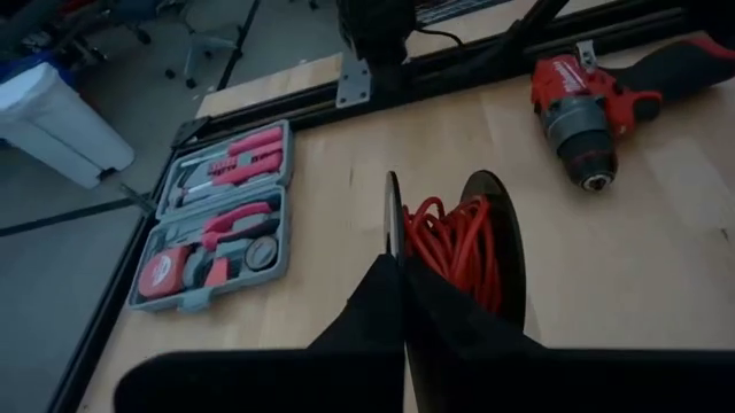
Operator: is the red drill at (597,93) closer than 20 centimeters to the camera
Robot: no
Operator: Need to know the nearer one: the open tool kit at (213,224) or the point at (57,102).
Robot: the open tool kit at (213,224)
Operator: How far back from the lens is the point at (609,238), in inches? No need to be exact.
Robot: 12 inches
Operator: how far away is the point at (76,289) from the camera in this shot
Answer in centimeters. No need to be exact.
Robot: 177 centimeters
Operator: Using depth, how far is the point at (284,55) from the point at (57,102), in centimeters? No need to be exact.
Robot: 128 centimeters
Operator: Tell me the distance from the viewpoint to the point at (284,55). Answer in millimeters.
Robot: 2461 millimeters
